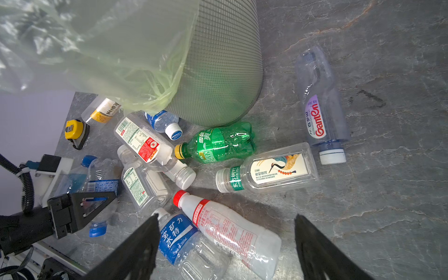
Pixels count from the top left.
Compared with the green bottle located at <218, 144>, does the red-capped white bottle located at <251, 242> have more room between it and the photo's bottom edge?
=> no
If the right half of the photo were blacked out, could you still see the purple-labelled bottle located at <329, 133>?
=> no
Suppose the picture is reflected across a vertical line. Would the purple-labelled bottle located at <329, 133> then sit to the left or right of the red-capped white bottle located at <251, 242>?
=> left
